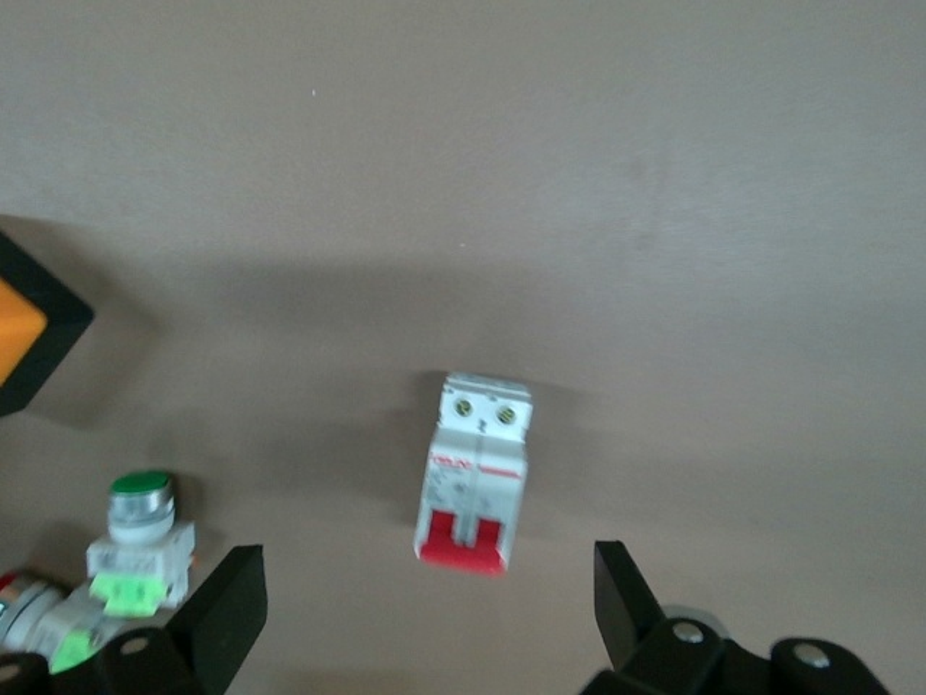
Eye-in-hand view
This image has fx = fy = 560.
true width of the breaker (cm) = 3.8
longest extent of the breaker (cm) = 8.5
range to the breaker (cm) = 21.2
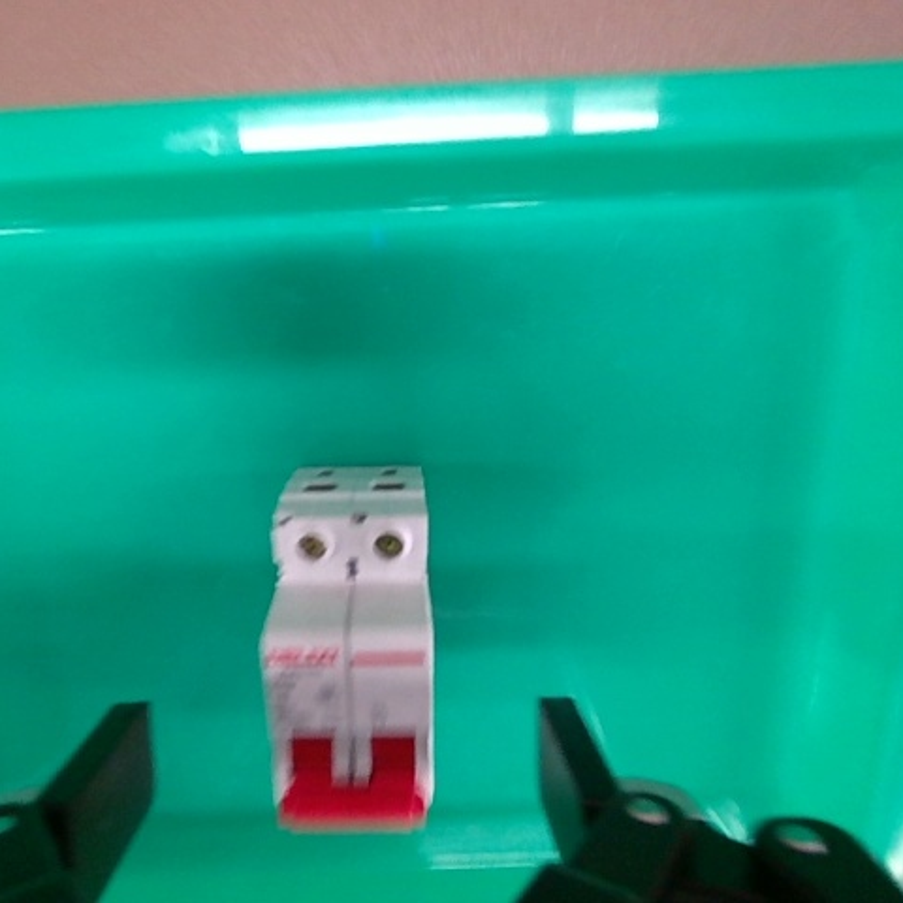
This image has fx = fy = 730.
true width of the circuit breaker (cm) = 3.6
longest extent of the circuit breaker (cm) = 9.0
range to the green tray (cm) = 20.3
